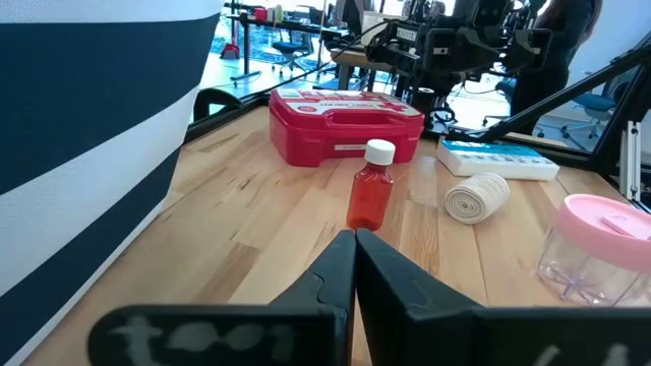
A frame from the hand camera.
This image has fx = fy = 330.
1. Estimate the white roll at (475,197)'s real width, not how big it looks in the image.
2.2 inches
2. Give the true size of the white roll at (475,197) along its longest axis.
3.4 inches
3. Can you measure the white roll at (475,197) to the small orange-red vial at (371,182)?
6.1 inches
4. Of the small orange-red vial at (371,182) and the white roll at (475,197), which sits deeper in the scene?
the white roll
